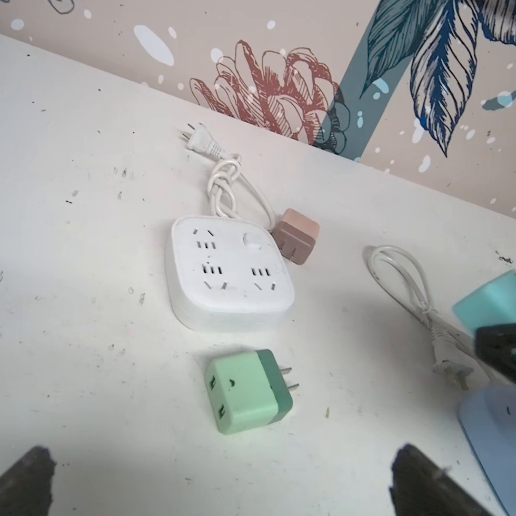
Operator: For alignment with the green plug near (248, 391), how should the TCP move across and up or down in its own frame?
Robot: Move 20 mm to the right and 79 mm down.
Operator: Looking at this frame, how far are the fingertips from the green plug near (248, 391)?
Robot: Looks like 130 mm.
